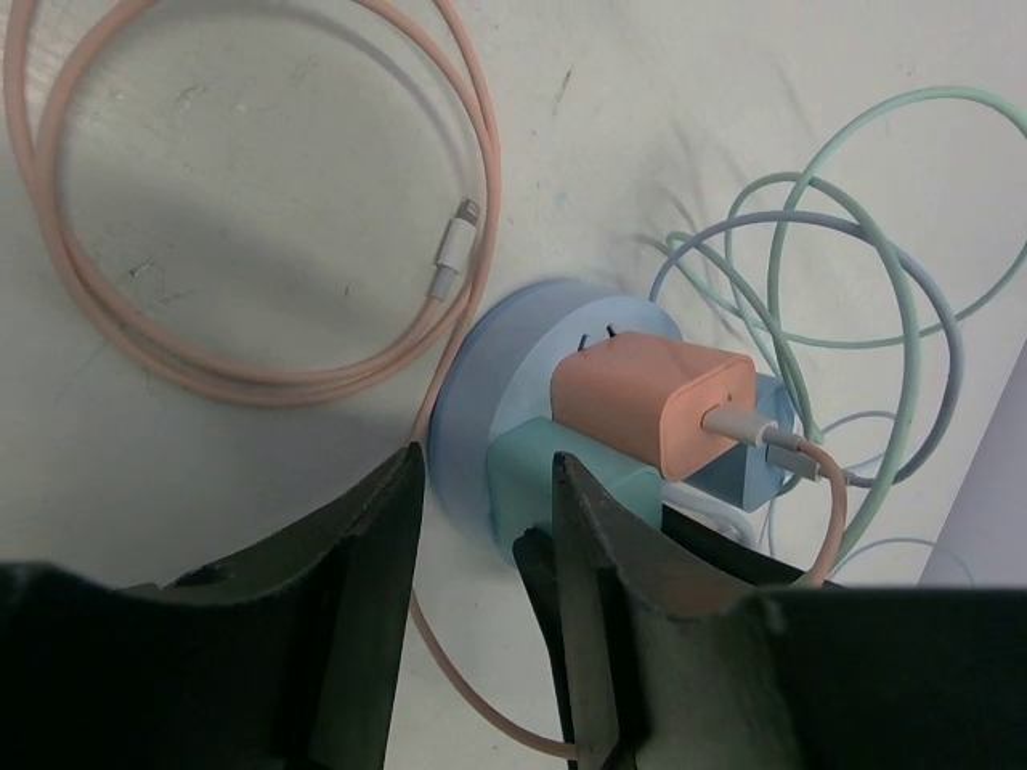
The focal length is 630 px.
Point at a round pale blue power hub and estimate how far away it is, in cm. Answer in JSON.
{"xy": [498, 384], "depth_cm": 17.9}
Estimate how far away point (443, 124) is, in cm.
17.4
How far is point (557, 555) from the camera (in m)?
0.124
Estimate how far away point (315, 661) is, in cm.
7.1
